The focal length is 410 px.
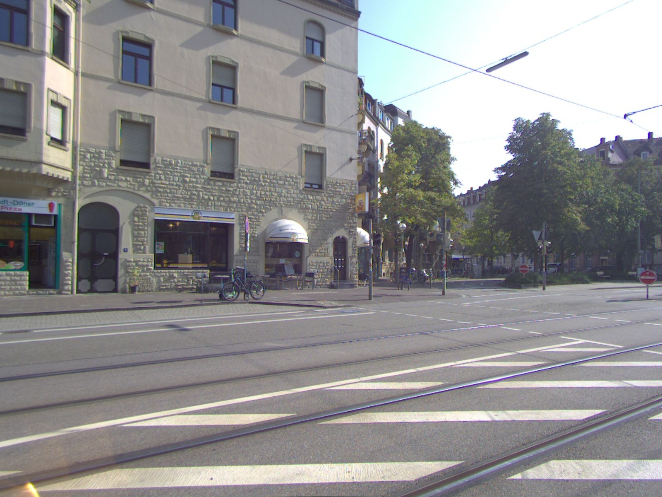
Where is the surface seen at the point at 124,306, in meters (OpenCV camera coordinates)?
(-6.69, 1.80, 13.07)

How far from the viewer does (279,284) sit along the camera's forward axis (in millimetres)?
20738

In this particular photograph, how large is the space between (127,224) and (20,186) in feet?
12.5

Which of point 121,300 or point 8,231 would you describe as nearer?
point 121,300

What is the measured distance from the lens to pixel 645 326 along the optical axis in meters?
9.41

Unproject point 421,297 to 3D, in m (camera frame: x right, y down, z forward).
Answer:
(3.92, 2.06, 17.70)

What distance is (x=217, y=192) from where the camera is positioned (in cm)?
1913

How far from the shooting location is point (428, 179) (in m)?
43.0

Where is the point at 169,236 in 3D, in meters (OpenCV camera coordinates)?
(-9.18, -0.67, 23.01)

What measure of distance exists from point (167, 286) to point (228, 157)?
651 centimetres

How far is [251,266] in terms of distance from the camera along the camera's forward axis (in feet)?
65.4

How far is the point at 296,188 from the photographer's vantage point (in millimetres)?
21459

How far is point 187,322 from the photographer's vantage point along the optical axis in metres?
10.2

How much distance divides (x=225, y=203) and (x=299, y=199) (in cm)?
401

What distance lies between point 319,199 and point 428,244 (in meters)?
33.1

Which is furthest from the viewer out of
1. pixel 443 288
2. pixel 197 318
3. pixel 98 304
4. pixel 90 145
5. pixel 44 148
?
pixel 443 288

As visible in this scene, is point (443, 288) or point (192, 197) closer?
point (192, 197)

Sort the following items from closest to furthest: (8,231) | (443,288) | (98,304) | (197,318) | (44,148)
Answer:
(197,318) → (98,304) → (44,148) → (8,231) → (443,288)

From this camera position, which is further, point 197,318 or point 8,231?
point 8,231

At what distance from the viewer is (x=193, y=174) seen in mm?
18556

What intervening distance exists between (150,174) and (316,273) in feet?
30.9

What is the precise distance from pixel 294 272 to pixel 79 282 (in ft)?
30.8

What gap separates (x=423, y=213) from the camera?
34.6 metres
